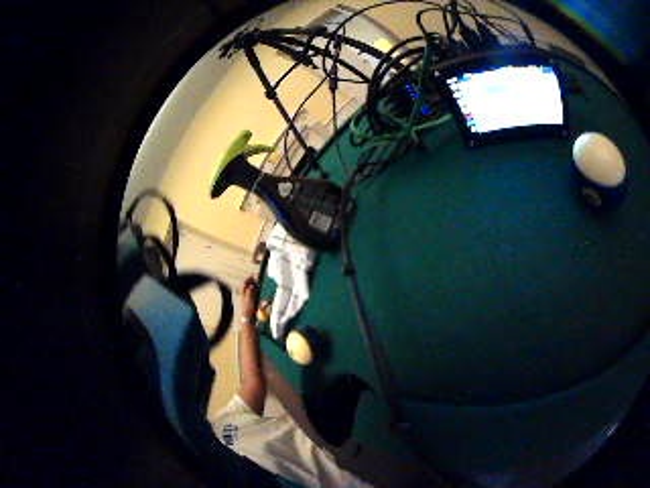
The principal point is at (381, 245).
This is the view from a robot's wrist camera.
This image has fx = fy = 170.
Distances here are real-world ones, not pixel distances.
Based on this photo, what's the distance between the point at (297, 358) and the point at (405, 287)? about 17.4 cm
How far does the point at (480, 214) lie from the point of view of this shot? about 12.8 cm
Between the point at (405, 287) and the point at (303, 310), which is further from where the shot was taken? the point at (303, 310)
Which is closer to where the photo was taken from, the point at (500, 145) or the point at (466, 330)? the point at (466, 330)
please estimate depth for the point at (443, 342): about 10.9 cm
